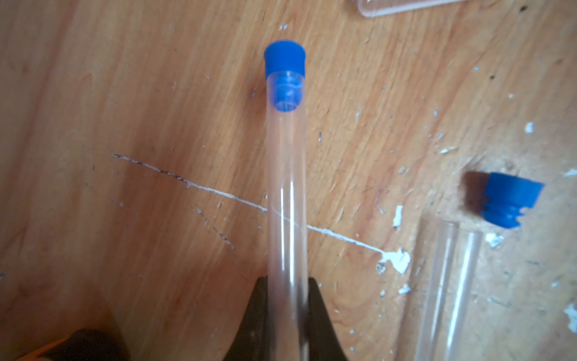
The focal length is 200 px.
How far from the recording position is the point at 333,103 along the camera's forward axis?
0.343 ft

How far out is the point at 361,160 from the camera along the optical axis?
103mm

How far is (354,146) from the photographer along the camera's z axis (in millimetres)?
103

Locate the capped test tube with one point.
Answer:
(287, 175)

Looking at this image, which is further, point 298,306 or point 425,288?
point 425,288

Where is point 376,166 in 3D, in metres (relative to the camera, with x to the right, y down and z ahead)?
(0.042, -0.004, 0.102)

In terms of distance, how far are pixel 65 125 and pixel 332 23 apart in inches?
7.02

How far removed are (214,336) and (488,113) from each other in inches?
7.05

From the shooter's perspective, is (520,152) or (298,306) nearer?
(298,306)

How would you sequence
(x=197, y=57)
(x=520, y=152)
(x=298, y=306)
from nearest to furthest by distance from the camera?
(x=298, y=306) → (x=520, y=152) → (x=197, y=57)

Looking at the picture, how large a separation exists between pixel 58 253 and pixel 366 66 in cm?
22.1

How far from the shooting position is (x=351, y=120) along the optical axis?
10.3 cm

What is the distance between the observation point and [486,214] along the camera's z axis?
0.090 m

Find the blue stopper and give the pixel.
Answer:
(285, 59)

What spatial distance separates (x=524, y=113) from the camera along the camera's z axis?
91 millimetres

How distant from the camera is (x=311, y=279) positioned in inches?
3.36

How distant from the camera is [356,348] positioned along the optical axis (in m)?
0.104

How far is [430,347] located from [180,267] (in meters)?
0.138

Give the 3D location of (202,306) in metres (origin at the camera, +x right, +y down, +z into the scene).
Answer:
(-0.053, 0.072, 0.118)
